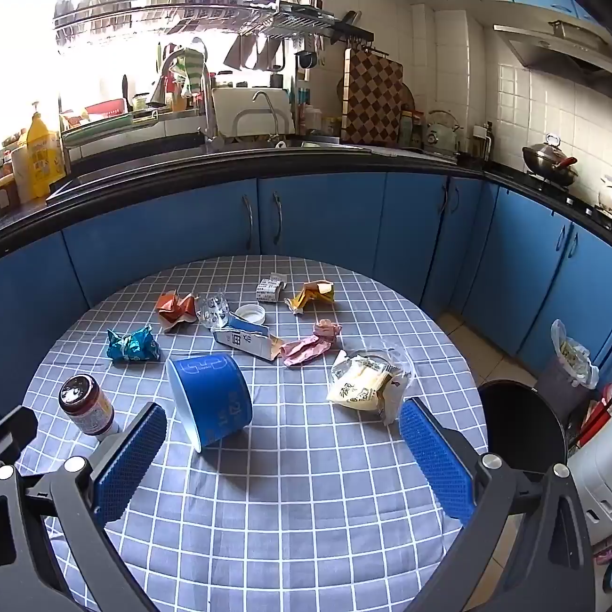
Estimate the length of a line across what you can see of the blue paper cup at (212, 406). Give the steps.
Physical size ≈ 7.1 cm
Opposite edges: (202, 355), (220, 440)
Size in the image = sqrt((220 - 202)^2 + (440 - 355)^2) = 87 px
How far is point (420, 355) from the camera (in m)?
0.337
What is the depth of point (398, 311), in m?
0.407
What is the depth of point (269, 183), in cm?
52.7
